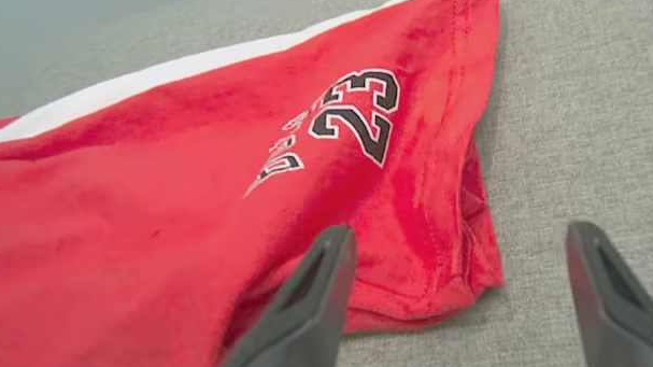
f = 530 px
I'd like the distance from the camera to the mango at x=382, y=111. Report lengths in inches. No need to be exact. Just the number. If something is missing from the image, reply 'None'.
None
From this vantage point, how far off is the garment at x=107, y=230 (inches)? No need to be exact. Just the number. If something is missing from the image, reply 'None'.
8
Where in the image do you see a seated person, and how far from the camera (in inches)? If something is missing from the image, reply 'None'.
None
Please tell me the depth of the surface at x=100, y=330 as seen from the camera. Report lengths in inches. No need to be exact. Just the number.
6
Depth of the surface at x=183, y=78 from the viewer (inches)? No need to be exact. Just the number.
10
